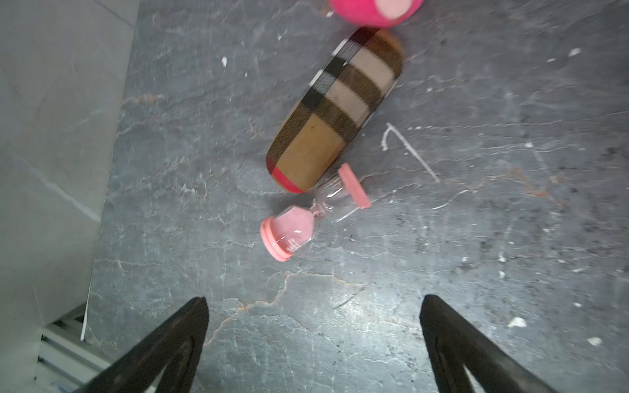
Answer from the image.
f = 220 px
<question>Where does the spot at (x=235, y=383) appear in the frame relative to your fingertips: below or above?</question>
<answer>The spot at (x=235, y=383) appears below the fingertips in the frame.</answer>
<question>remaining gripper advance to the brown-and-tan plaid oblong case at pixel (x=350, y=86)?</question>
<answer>About 14.2 cm along the axis.</answer>
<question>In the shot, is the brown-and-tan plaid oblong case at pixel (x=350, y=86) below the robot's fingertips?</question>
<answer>No.</answer>
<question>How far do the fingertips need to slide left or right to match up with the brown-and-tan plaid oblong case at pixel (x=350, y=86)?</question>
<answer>Something like 3.1 cm right.</answer>
